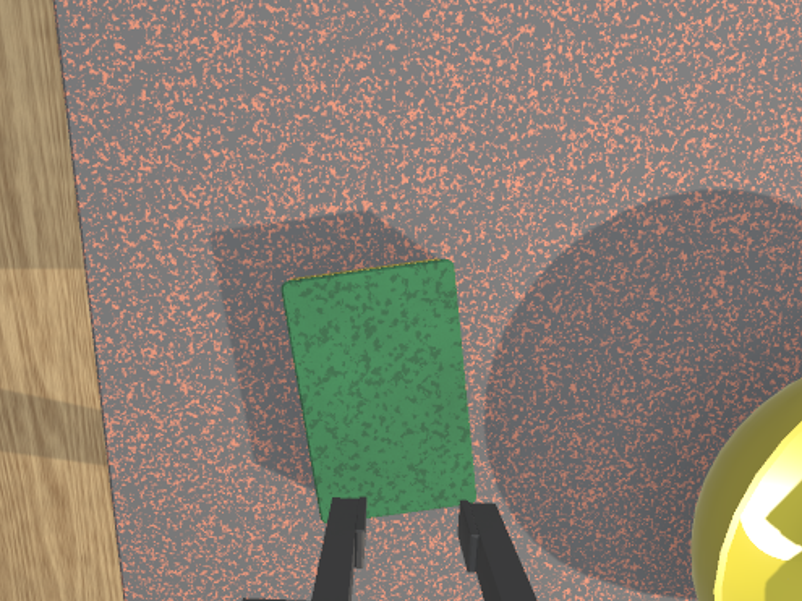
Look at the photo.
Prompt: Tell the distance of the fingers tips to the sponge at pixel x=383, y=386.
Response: 9.0 cm

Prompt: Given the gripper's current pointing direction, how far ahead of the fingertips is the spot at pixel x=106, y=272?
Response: 11.1 cm

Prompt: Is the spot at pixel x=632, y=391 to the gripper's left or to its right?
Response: right

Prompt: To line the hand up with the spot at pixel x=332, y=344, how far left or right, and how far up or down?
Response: left: 2.9 cm, up: 2.9 cm

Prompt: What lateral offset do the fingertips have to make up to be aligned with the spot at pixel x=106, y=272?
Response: left: 13.3 cm

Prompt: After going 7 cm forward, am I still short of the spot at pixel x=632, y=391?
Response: yes

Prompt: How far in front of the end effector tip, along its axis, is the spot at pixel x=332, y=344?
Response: 8.9 cm

